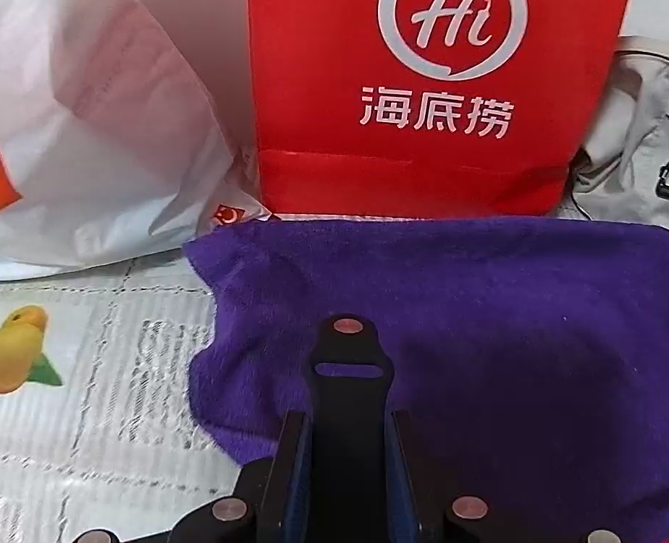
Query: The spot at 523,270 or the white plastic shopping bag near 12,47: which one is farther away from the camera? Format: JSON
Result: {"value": "spot at 523,270"}
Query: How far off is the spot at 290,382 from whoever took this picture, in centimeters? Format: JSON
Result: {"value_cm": 20}
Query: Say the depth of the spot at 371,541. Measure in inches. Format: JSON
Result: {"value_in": 4}
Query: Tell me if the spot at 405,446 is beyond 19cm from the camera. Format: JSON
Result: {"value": false}
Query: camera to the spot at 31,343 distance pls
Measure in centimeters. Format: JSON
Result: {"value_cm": 23}
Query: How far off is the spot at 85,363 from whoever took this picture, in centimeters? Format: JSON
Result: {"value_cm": 23}
